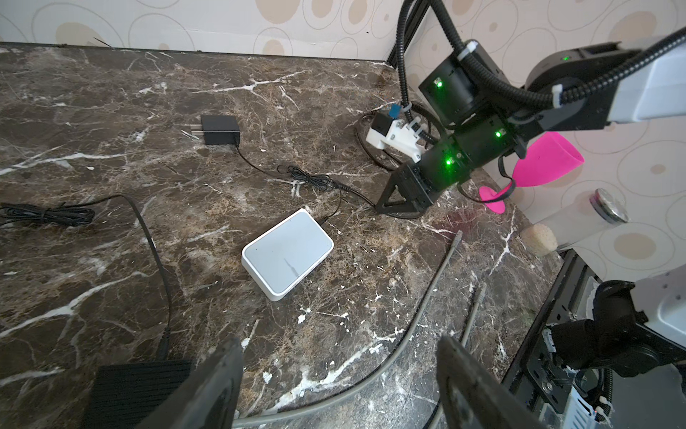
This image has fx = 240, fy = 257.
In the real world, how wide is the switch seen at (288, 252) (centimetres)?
7.1 centimetres
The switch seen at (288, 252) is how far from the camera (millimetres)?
Around 298 millimetres.
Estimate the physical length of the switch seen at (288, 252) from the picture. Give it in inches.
Somewhere around 4.2 inches.
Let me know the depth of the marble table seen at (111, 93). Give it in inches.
I'd say 13.5 inches.
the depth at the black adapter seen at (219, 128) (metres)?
About 0.349 metres from the camera.
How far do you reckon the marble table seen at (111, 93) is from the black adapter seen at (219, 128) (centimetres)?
Estimated: 15.7 centimetres.
